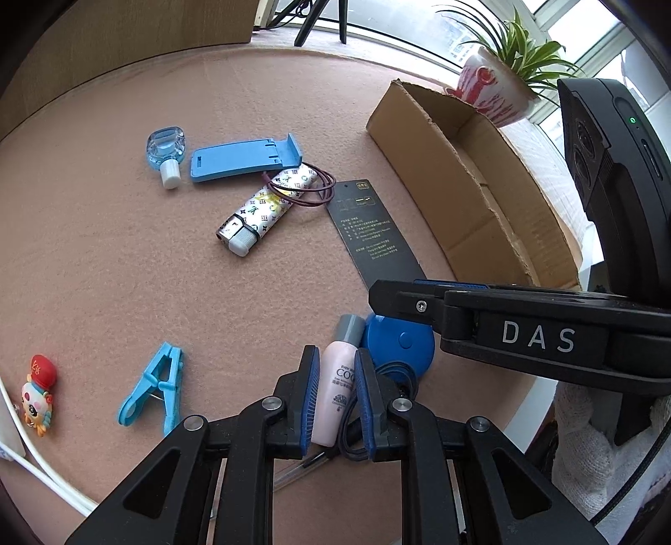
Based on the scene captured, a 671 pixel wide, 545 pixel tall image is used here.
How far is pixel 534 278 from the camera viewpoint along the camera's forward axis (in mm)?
247

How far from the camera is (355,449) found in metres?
0.122

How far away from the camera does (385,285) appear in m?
0.125

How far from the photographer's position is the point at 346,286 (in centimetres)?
15.9

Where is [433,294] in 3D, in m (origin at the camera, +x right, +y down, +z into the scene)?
(0.038, 0.003, 0.097)

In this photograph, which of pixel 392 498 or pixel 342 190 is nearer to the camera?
pixel 392 498

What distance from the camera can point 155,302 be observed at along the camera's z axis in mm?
115

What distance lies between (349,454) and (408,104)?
247mm

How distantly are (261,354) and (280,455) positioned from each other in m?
0.068

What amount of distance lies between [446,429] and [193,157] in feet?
0.684

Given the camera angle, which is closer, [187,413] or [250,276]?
[187,413]

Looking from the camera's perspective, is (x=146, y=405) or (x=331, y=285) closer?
(x=146, y=405)

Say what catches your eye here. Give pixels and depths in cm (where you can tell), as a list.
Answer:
- mat (105, 252)
- clip (153, 388): 9.3 cm
- pink tube (336, 390): 12.0 cm

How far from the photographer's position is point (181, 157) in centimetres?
13.8

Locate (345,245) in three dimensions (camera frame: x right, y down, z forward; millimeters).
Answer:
(6, -26, 169)

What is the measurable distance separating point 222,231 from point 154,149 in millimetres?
89

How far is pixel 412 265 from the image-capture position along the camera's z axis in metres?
0.183

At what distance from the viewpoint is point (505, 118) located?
325mm
